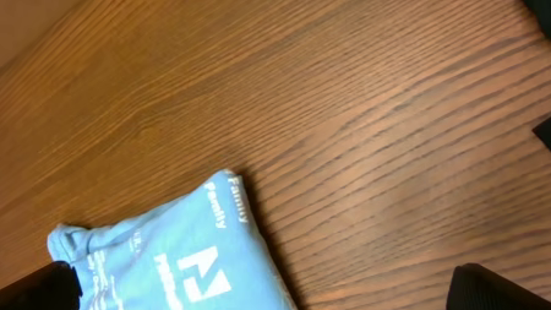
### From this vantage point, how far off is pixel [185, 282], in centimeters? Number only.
34.0

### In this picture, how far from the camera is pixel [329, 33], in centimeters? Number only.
33.1

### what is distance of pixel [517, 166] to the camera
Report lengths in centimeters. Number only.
28.2

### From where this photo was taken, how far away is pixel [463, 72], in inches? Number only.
11.6

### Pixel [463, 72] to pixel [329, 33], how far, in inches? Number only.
4.3

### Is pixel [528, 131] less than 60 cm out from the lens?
yes

